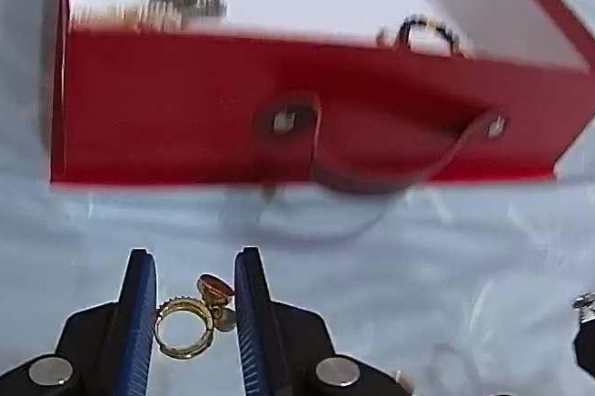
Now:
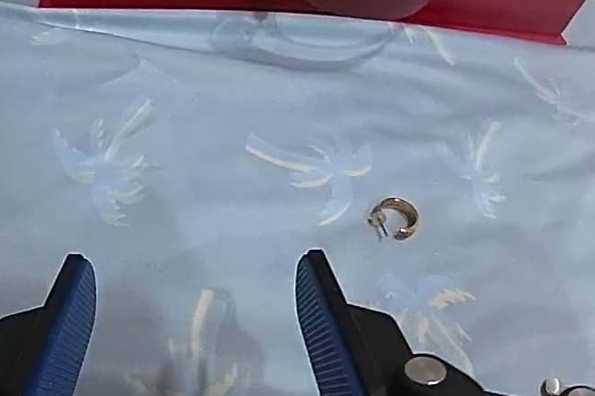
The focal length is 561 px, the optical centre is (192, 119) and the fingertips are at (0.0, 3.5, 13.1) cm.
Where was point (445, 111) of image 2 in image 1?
[443, 275]
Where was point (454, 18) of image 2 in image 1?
[453, 173]
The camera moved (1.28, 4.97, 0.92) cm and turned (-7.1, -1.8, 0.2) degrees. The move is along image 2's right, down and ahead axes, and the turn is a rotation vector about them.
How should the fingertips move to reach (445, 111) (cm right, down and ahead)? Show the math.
Same point in image 1: (443, 275)
Lens distortion: too large to triangulate
Depth by eye ≈ 24.4 cm
Right of the camera ≈ 11.9 cm
Down from the camera ≈ -0.4 cm
From the fingertips = (right, down, depth) - fingertips = (11.9, -0.4, 24.4) - (0.0, 3.5, 13.1) = (11.9, -3.9, 11.3) cm
Between the fingers? no
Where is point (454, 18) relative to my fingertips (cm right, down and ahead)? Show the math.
Same point in image 1: (453, 173)
Lens distortion: too large to triangulate
Depth by eye ≈ 28.4 cm
Right of the camera ≈ 14.6 cm
Down from the camera ≈ -5.6 cm
From the fingertips = (right, down, depth) - fingertips = (14.6, -5.6, 28.4) - (0.0, 3.5, 13.1) = (14.6, -9.1, 15.3) cm
Between the fingers? no
